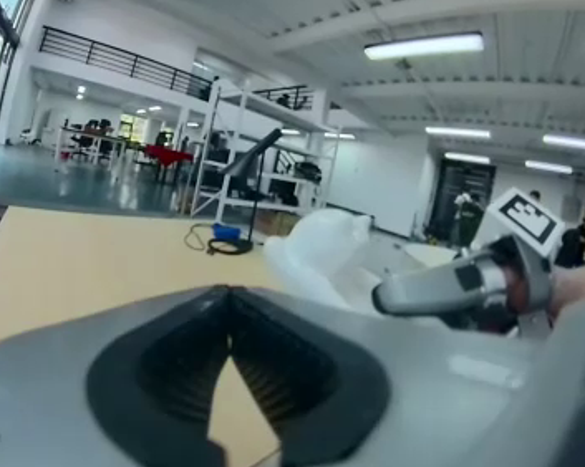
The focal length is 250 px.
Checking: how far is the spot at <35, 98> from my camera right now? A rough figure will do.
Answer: Around 335cm.
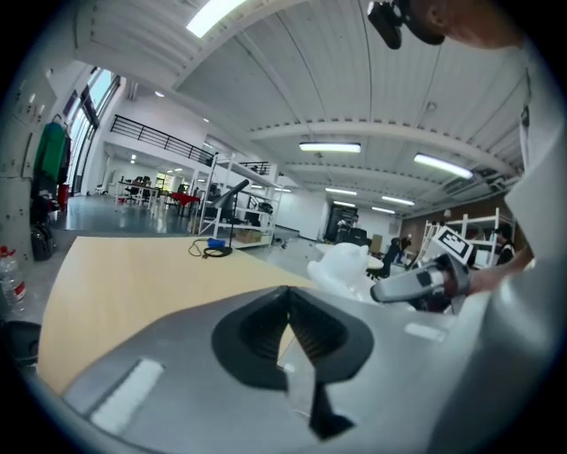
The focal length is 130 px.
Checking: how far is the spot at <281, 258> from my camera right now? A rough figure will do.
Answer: Around 304cm.
